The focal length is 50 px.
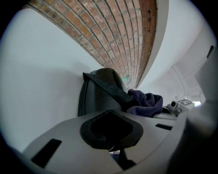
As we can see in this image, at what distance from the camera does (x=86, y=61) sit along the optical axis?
0.999 ft

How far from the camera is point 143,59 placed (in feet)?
2.222

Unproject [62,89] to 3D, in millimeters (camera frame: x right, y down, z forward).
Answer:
(-131, 9, 120)

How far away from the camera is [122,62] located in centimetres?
64.0

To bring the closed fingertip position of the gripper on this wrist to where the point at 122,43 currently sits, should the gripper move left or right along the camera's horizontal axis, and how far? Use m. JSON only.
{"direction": "right", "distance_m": 0.124}

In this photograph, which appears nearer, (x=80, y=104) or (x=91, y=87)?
(x=80, y=104)

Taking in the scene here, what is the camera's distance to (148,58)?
69.2 centimetres

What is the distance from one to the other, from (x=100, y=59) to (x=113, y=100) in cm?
49.4

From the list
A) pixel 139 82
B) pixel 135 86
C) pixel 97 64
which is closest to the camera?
pixel 97 64

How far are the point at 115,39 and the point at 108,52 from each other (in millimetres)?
138

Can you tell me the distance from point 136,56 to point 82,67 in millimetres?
681

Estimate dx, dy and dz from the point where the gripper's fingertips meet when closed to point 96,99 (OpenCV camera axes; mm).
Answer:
(-39, -17, 22)

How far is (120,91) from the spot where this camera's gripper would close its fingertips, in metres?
0.055

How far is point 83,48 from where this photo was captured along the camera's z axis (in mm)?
330

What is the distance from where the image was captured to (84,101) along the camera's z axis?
0.136 meters

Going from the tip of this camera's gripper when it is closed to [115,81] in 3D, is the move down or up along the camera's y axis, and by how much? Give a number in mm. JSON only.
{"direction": "up", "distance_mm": 72}

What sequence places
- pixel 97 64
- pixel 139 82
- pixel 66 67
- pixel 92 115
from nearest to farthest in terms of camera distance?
pixel 92 115, pixel 66 67, pixel 97 64, pixel 139 82

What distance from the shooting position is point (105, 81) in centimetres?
16.3

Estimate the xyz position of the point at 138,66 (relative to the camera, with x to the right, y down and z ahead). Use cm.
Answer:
(54.3, -36.0, 83.5)

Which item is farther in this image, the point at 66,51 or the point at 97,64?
the point at 97,64

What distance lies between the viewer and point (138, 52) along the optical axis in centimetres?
53.6

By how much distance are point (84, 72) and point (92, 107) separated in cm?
20.0

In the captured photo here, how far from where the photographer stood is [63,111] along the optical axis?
0.097m

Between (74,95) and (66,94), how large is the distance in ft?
0.079

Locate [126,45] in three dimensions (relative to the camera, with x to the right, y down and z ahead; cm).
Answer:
(17.9, -40.2, 41.9)

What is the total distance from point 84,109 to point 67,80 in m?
0.110
